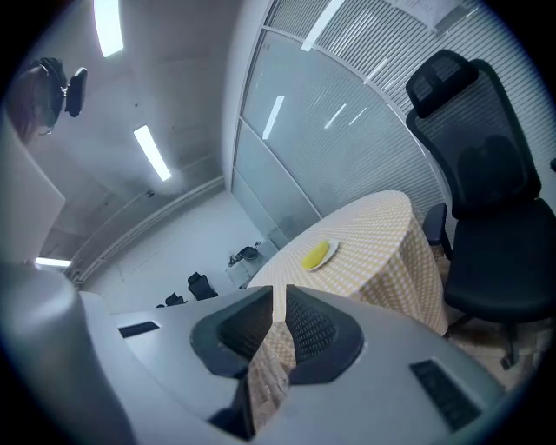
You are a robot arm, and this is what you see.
Give me the range from the camera to the plate at pixel (333, 251). In centimeters, please. No need to be exact. Leave out the unit. 43
Need depth of the point at (251, 250) from the camera. In centimeters, please. No need to be exact. Leave out the unit. 263
For this image, determine the depth of the point at (400, 232). In centimeters, please. No need to be exact. Leave out the unit. 26
Is it the case that the point at (201, 235) is closer to the camera than the point at (183, 176)? Write 1 for yes and 0 for no. 0
Which of the two, the point at (265, 214) or the point at (248, 219), is further from the camera? point at (248, 219)
Need depth of the point at (162, 220) from the camera. In centimeters, please. No need to be exact. Leave out the unit. 259
